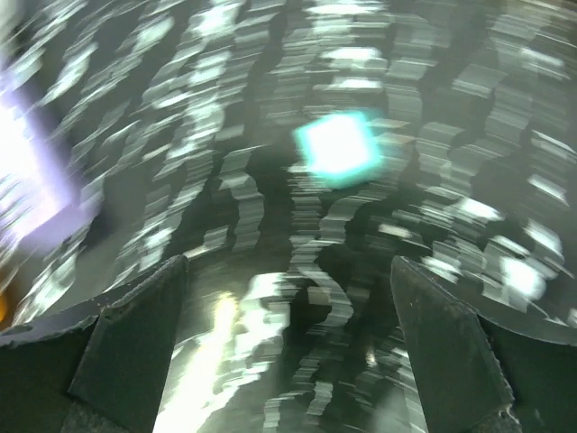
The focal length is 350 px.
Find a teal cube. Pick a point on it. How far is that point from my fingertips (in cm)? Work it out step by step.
Where the fingertips would meet: at (287, 266), depth ≈ 14.9 cm
Teal cube: at (337, 149), depth ≈ 22.7 cm
Forward = object depth − fingertip depth = 22.7 − 14.9 = 7.8 cm
Right of the fingertips ≈ 3.1 cm
Down from the fingertips ≈ -6.5 cm
Straight-line distance = √(forward² + right² + down²) = √(7.8² + 3.1² + (-6.5)²) = 10.6 cm
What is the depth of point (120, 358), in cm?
9.2
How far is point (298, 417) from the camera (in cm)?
20.7
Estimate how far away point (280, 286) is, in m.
0.232
